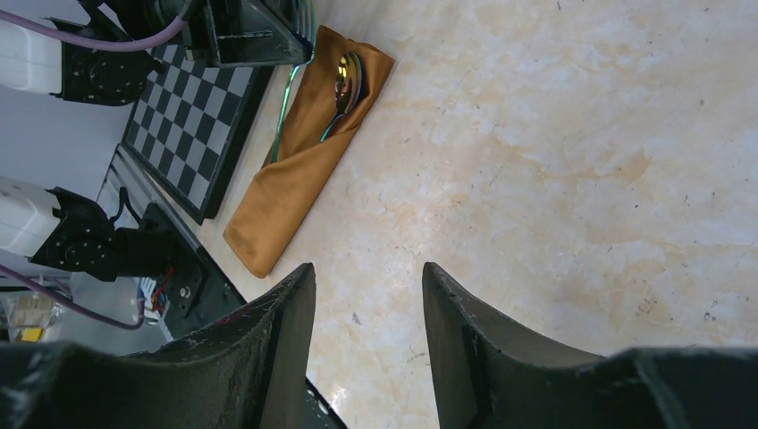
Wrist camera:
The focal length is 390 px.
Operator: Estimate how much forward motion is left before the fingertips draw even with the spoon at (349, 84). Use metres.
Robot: 0.231 metres
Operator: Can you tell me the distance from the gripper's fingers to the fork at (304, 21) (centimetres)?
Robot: 26.7 centimetres
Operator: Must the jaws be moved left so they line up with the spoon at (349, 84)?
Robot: yes
